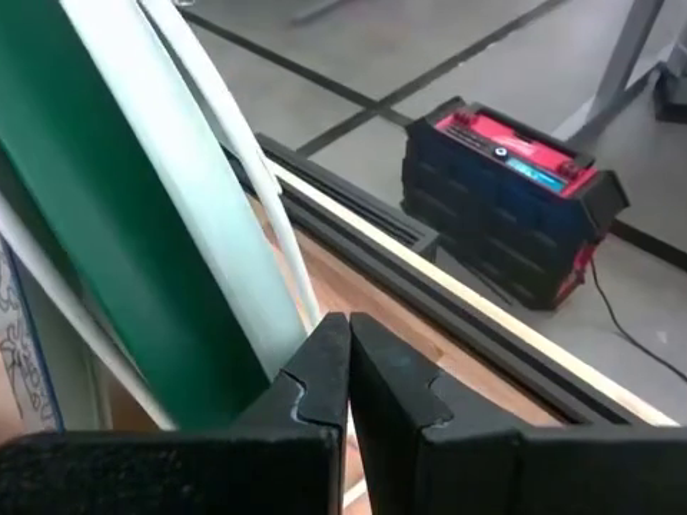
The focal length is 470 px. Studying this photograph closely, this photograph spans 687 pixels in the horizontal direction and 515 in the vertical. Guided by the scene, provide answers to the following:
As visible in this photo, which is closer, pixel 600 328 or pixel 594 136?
pixel 600 328

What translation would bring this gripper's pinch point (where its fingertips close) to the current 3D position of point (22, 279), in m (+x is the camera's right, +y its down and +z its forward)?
(-0.086, -0.012, 0.004)

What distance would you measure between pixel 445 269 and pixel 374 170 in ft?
1.67

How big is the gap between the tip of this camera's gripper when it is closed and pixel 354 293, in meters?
0.22

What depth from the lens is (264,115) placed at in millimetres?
1980

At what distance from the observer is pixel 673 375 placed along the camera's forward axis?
46.13 inches

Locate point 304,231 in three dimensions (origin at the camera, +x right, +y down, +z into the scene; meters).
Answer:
(-0.032, -0.021, 0.367)

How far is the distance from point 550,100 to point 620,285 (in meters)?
0.91

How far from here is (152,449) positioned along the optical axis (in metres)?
0.03

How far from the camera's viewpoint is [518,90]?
197.6 centimetres

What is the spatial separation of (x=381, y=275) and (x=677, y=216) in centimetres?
154.9

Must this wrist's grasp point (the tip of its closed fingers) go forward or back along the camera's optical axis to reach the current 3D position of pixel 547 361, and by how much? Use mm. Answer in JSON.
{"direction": "forward", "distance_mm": 164}

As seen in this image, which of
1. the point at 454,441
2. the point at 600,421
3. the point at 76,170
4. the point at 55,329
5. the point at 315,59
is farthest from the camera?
the point at 315,59

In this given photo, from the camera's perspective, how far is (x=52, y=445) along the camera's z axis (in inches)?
1.32

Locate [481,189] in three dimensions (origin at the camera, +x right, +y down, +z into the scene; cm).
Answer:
(34.1, -16.9, 118.3)

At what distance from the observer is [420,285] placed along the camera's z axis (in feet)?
1.03

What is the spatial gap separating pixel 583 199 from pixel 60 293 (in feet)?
3.51

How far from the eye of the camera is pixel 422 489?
0.194 ft

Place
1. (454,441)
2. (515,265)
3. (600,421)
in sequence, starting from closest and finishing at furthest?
(454,441) < (600,421) < (515,265)

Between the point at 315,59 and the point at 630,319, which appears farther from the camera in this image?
the point at 315,59

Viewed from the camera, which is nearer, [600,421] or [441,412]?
[441,412]

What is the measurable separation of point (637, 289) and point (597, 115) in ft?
2.60

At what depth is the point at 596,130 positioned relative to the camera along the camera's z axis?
5.869 feet

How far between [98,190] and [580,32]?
2689mm

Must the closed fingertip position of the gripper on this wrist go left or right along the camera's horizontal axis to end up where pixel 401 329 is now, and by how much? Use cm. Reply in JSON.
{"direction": "right", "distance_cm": 3.3}

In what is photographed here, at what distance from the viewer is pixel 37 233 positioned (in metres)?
0.11

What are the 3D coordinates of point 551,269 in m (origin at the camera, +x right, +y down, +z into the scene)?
(0.498, 0.029, 1.150)
